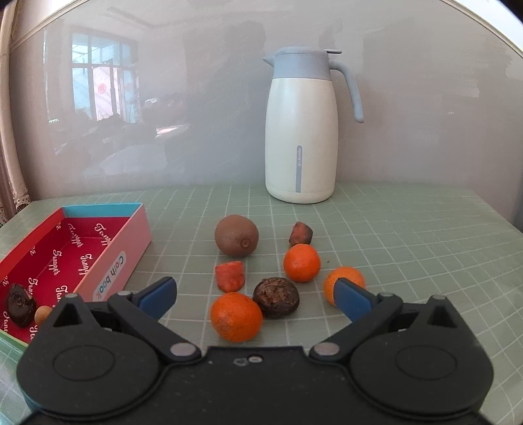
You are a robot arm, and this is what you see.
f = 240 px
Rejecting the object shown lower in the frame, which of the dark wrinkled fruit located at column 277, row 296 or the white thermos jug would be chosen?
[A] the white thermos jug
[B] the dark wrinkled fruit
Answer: A
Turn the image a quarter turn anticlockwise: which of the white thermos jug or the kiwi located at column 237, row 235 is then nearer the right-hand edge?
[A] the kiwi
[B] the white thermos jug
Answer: A
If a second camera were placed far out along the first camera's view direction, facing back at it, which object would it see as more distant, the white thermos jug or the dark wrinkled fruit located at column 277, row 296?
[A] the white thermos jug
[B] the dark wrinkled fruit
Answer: B
